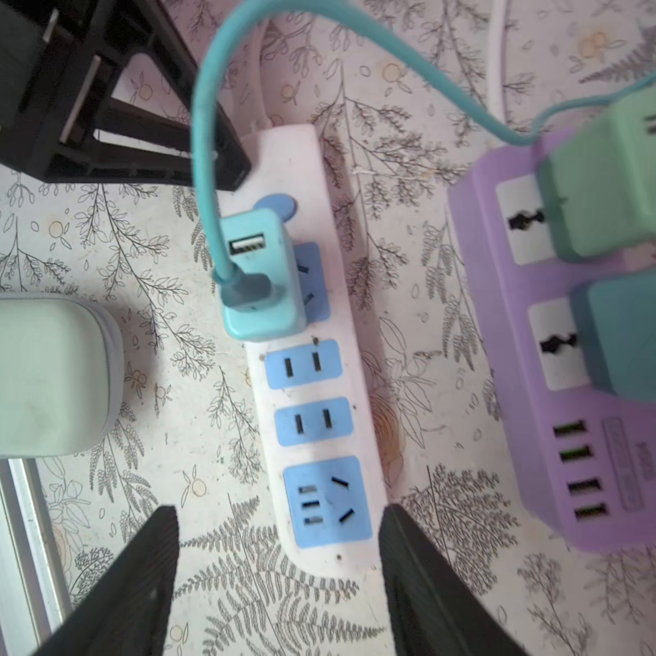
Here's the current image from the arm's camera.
Judged from the camera's view, is the sentence 'the mint-green charger @ (635, 170) is not on the gripper's left' false or true?
true
Would a stick that only spans the distance from the camera to the white power strip @ (300, 159) be long enough to touch the mint-green charger @ (635, 170) from the camera?
yes
If you set aside whichever of the white power strip @ (300, 159) and the mint-green charger @ (635, 170) is farther from the camera, is the white power strip @ (300, 159) what remains?
no
Does moving the white power strip @ (300, 159) rightward, as the camera sees it, eat into the gap between it and the mint-green charger @ (635, 170)?
yes
If you covered the half of the photo that doesn't show the purple power strip @ (498, 285), which half would stay visible, right or left?
right
If the image were rotated by 180 degrees, would the purple power strip @ (498, 285) lie to the left or right of the white power strip @ (300, 159)?
left
